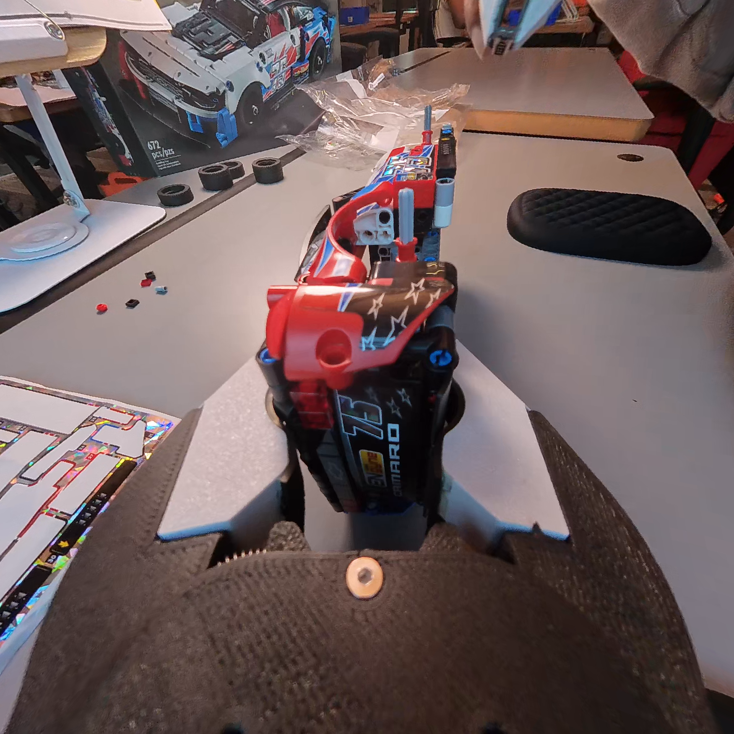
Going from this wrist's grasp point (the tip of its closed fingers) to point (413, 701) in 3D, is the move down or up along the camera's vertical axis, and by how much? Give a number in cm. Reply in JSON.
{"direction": "down", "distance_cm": 5.6}

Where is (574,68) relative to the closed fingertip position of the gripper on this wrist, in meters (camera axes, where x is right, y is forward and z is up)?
(0.586, 0.718, 0.829)

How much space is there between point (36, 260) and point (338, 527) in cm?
42.9

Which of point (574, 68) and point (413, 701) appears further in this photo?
point (574, 68)

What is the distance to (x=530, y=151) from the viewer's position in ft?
1.719

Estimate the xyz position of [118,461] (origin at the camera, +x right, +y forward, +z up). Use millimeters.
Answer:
(-145, 179, -55)

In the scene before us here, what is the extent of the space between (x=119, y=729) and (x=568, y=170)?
2.082 ft

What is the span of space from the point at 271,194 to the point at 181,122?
0.204 m

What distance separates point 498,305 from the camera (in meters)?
0.267

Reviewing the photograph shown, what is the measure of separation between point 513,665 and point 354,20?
434.0 cm

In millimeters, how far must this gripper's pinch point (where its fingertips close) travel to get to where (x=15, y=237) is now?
460

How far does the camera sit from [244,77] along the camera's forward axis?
0.490 metres

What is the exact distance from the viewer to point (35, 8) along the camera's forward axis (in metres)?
0.269

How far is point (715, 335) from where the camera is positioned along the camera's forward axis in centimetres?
23.5

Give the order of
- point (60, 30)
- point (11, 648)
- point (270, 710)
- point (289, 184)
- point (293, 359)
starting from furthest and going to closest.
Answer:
point (289, 184), point (60, 30), point (11, 648), point (293, 359), point (270, 710)

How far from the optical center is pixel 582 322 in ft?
0.819

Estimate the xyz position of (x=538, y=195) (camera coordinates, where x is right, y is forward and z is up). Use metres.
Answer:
(0.200, 0.360, 0.200)

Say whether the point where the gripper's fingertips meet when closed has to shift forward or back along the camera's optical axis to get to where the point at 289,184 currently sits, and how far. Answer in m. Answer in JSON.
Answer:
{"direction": "forward", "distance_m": 0.305}

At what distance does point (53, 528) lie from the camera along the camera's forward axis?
0.507ft

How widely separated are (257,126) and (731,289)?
679 millimetres

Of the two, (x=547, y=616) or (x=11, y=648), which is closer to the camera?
(x=547, y=616)

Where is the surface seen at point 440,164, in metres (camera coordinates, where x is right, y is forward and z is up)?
(0.031, 0.130, 0.085)

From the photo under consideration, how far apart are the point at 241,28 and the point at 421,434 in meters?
0.666

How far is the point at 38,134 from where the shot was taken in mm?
1385

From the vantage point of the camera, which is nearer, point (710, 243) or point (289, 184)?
point (710, 243)

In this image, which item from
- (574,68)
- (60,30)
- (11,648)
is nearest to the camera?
(11,648)

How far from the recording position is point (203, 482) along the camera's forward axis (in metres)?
0.069
